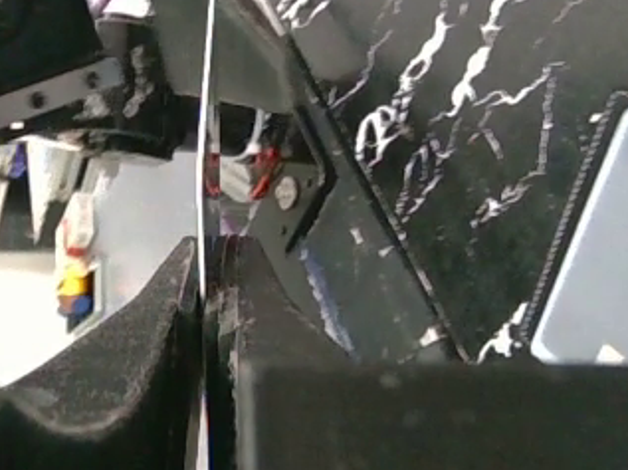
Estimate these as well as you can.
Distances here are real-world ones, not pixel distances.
Measured point to point, the point at <167, 393> and the point at <373, 332> are 13.2 in apart.
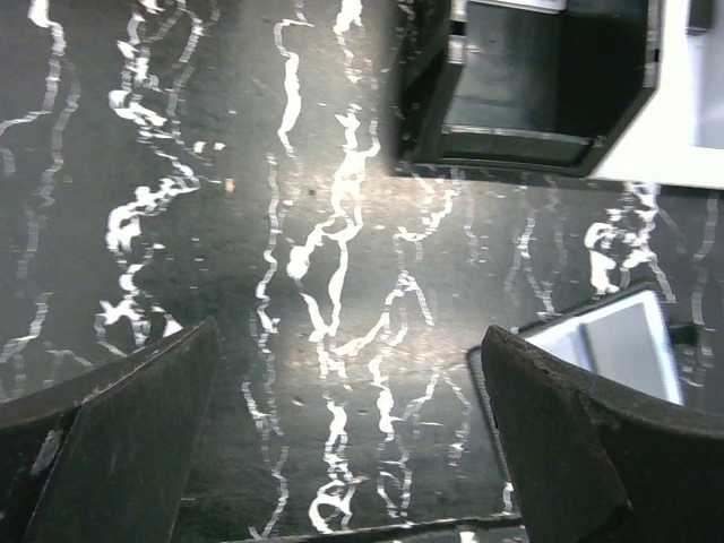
Measured point to point, the point at <91, 413> and the point at <721, 324> are 16.9 in apart.
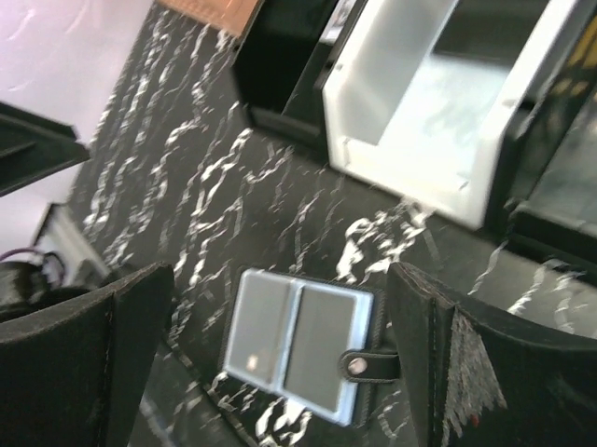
Measured point to point, the point at <239, 354> and the point at <240, 391> are 1.4 in apart.
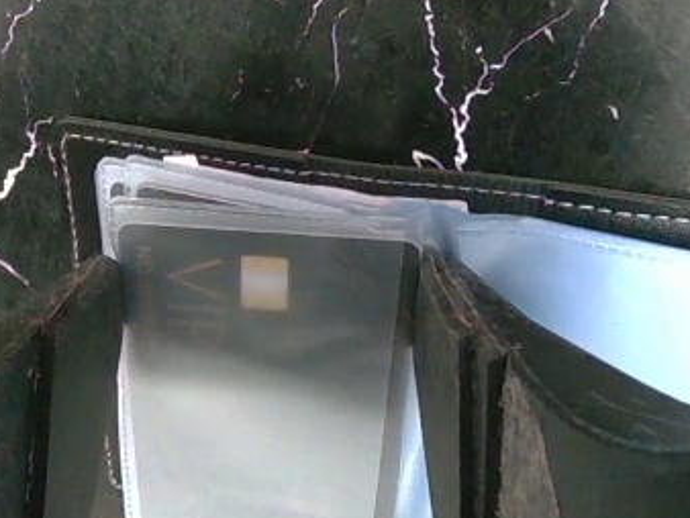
Measured point to point, the point at <305, 474> and the point at <276, 402> are 0.7 in apart.
